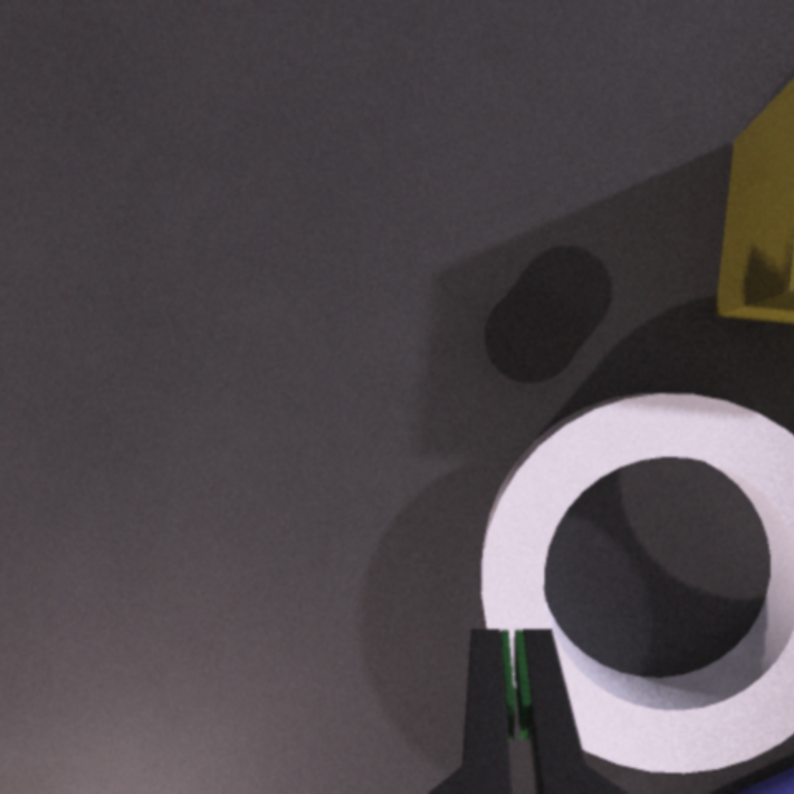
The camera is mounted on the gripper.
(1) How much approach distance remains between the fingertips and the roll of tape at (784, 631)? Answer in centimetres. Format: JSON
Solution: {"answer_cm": 5.1}
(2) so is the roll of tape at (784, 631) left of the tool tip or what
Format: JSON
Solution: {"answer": false}
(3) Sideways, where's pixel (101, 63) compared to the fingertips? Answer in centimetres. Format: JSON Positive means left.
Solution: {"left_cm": 13.4}
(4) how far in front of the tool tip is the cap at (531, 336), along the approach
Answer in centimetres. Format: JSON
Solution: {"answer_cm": 9.8}
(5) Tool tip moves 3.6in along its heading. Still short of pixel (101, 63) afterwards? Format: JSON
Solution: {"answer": true}
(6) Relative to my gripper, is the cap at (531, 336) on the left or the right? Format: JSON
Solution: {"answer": "right"}
